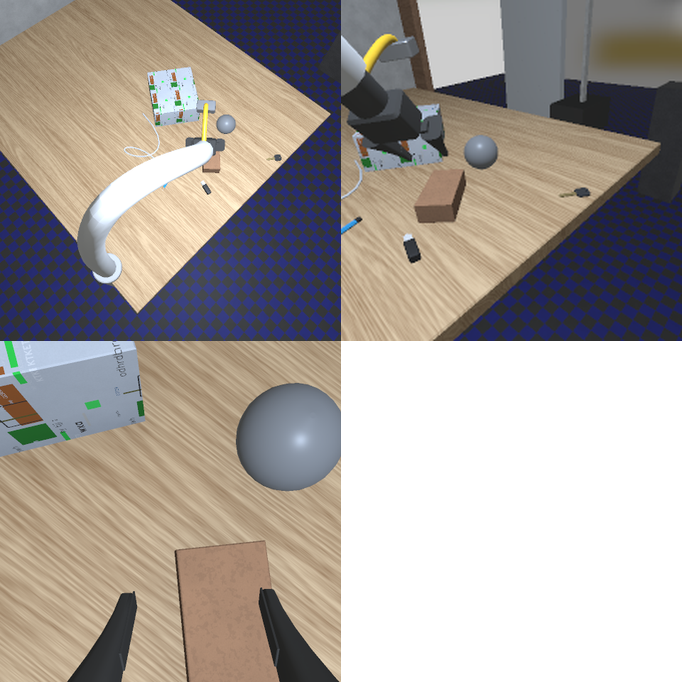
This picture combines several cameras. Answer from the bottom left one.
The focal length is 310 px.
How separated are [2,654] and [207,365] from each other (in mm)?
262

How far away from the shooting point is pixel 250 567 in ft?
0.641

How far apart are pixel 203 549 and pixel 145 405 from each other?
126 millimetres

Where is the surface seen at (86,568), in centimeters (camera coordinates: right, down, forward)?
(-6.0, 4.0, 22.8)

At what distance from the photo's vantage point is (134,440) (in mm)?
243

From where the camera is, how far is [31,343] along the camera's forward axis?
159 mm

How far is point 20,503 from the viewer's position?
0.234m

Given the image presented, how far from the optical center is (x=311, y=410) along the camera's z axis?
173mm

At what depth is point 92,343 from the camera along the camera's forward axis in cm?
16.0

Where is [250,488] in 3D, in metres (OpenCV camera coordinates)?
(0.063, -0.018, 0.239)

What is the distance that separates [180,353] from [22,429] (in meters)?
0.138

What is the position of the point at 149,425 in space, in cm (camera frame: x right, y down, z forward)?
(-1.6, -6.7, 24.5)

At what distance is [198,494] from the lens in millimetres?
238

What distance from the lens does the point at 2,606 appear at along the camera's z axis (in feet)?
0.730

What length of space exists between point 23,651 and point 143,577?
3.65 inches

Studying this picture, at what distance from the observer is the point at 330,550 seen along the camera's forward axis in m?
0.234
